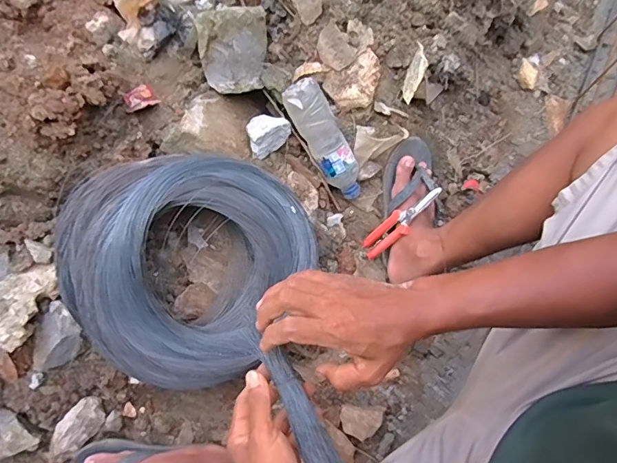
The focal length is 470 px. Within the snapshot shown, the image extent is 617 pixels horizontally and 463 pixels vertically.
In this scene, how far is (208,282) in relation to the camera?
2.661 ft

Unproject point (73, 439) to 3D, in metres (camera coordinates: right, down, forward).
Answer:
(-0.376, 0.333, 0.746)

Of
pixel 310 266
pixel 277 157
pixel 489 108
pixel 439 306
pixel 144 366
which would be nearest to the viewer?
pixel 439 306

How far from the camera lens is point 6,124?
71.3 cm

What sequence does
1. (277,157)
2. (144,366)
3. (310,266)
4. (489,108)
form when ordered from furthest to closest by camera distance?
(489,108), (277,157), (310,266), (144,366)

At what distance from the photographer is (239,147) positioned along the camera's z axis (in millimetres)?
806

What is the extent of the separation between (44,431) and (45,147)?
1.541 feet

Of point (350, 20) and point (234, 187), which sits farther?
point (350, 20)

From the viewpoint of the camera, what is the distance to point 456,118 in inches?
35.35

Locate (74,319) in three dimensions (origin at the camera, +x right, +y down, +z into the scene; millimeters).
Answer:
(-359, 135, 717)

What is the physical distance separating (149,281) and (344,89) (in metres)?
0.47

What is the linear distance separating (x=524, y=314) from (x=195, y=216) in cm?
57.4

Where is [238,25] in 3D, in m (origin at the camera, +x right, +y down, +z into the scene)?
(-0.108, -0.318, 0.723)

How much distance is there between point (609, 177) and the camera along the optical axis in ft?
1.69

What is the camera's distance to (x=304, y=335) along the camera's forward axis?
1.401ft

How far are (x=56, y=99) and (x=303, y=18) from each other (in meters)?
0.42

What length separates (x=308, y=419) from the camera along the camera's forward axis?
0.46m

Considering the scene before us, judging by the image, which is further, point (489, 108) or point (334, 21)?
point (489, 108)

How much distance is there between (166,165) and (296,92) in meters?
0.23

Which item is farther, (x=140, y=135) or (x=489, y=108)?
(x=489, y=108)

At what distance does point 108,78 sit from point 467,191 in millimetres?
684

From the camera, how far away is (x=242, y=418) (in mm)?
470

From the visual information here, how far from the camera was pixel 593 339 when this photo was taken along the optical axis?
50.0 cm
